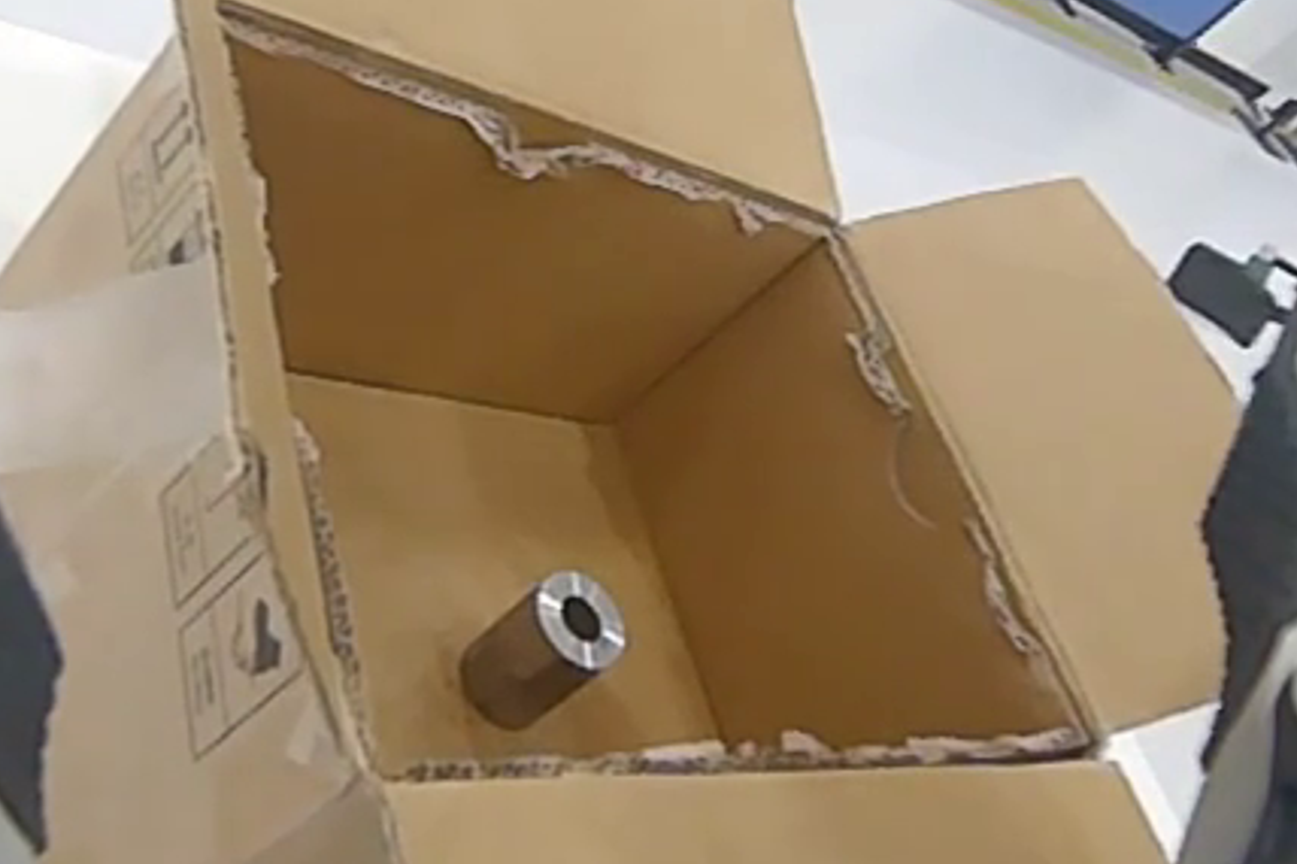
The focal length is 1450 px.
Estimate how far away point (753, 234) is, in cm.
58.9
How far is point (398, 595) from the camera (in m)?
0.54
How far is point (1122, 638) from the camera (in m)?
0.51
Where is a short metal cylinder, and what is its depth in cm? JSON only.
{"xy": [559, 635], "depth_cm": 51.0}
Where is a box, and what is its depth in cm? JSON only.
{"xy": [477, 168], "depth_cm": 51.3}
